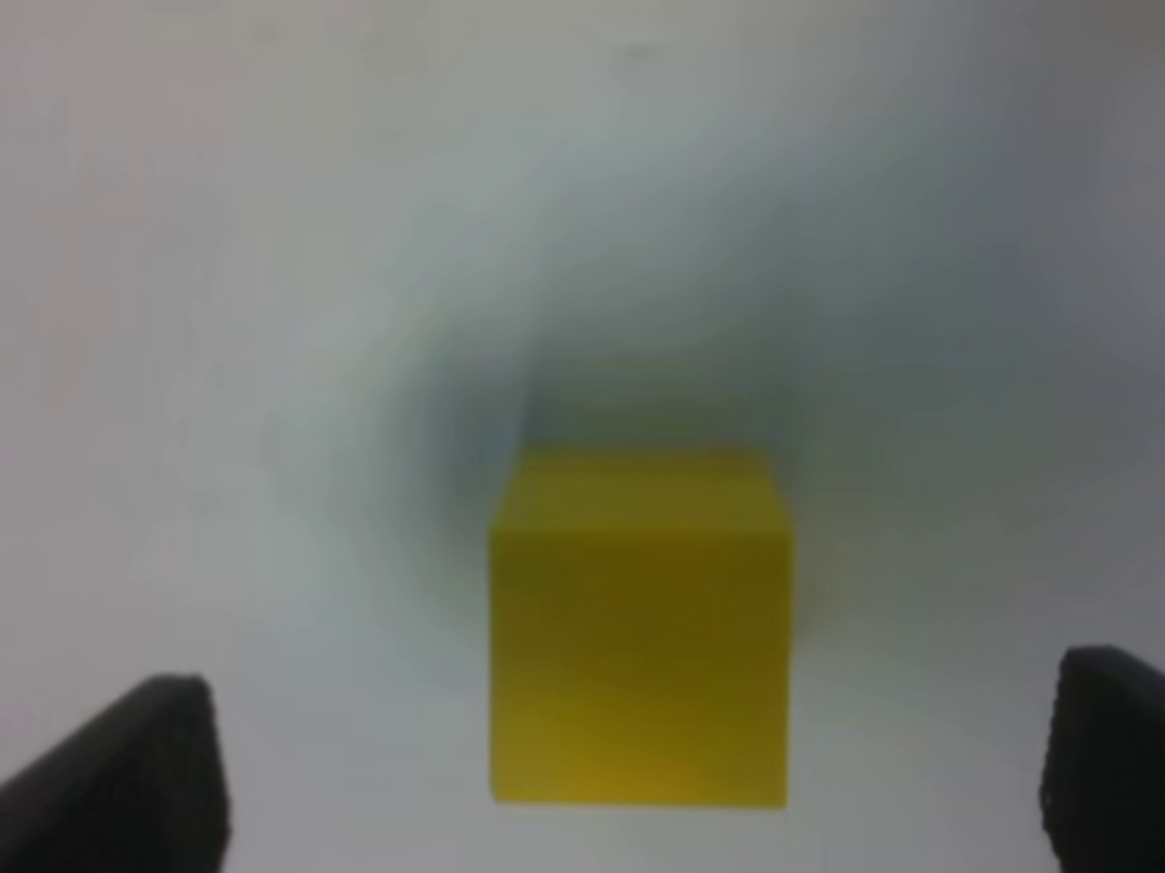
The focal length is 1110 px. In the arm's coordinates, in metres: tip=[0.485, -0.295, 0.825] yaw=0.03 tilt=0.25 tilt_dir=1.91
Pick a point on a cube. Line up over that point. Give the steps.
Cube: at (641, 586)
Spot straight below the gripper: (613, 629)
Offset right in the image ≈ 0.003 m
Offset up in the image ≈ 0.006 m
Image right, in the arm's axes = (cos(yaw), sin(yaw)) = (cos(0.03), sin(0.03)) = (1.000, 0.030)
Image up, in the arm's axes = (-sin(yaw), cos(yaw)) = (-0.030, 1.000)
Move = offset right × image right + offset up × image up = 0.003 × (1.000, 0.030) + 0.006 × (-0.030, 1.000) = (0.003, 0.006) m
Target = tip + move = (0.485, -0.295) + (0.003, 0.006) = (0.488, -0.289) m
Length of the move = √(0.003² + 0.006²) = 0.007 m
Lined up before the move (within 0.02 m)? 0.007 < 0.02, so yes
